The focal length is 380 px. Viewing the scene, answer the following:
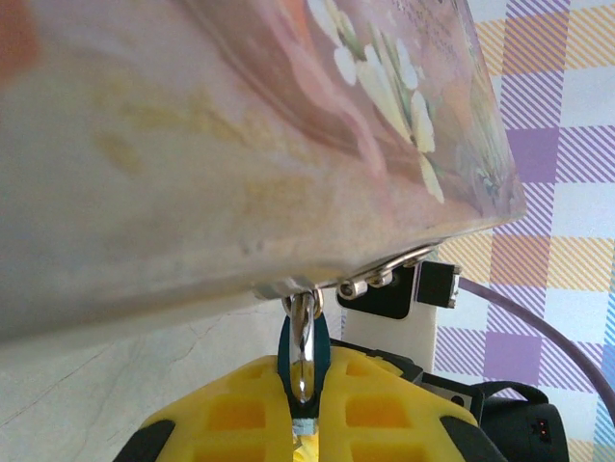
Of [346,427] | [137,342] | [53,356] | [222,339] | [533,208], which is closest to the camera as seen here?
[346,427]

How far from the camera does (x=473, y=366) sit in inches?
27.05

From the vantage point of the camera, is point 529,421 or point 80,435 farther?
point 529,421

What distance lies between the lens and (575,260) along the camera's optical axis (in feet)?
2.028

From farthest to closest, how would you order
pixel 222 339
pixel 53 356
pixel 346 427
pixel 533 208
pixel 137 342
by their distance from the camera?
pixel 533 208
pixel 222 339
pixel 137 342
pixel 53 356
pixel 346 427

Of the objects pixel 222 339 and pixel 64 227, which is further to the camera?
pixel 222 339

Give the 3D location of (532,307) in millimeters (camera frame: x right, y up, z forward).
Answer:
(384, -130, 646)

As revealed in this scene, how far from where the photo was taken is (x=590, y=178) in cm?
60.0

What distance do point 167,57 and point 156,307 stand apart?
0.095 feet

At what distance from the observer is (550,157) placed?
2.014 ft

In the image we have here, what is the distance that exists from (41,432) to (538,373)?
0.733m

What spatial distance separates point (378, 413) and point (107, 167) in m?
0.062

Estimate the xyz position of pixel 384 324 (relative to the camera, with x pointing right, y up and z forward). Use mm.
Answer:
(42, -51, 208)

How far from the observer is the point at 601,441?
63.7 centimetres

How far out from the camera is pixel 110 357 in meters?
0.193

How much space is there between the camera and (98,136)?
0.038m

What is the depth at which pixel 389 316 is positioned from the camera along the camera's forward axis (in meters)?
0.200

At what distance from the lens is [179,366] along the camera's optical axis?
9.74 inches

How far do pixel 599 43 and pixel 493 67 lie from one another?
0.475ft

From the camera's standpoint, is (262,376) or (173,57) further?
(262,376)

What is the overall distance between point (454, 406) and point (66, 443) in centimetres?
18.5

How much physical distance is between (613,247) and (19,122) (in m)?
0.763

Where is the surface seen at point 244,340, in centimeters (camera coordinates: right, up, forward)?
(-5.6, -9.7, 33.4)
